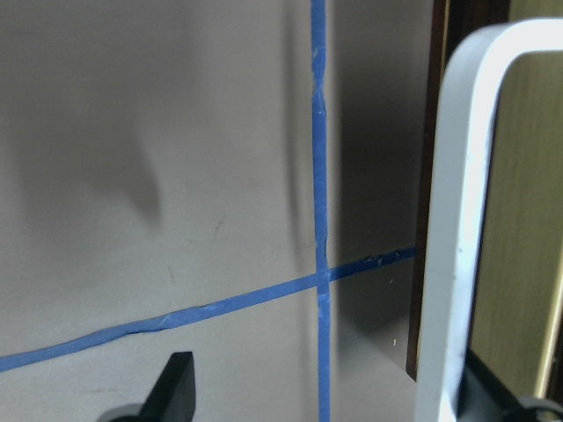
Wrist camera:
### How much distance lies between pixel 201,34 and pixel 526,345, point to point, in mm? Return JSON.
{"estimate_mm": 217}

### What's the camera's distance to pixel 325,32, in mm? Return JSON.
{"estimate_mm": 240}

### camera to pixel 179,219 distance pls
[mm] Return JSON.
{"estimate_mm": 232}

